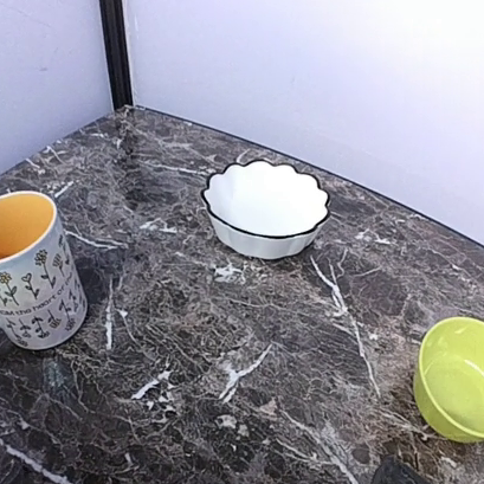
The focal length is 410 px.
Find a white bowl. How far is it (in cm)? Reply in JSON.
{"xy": [268, 210], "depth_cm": 46.6}
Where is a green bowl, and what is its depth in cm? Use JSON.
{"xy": [472, 385], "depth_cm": 30.2}
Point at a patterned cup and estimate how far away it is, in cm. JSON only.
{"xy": [20, 290], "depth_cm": 28.6}
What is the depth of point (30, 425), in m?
0.303
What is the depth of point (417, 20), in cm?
35.6
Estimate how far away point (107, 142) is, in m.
0.604
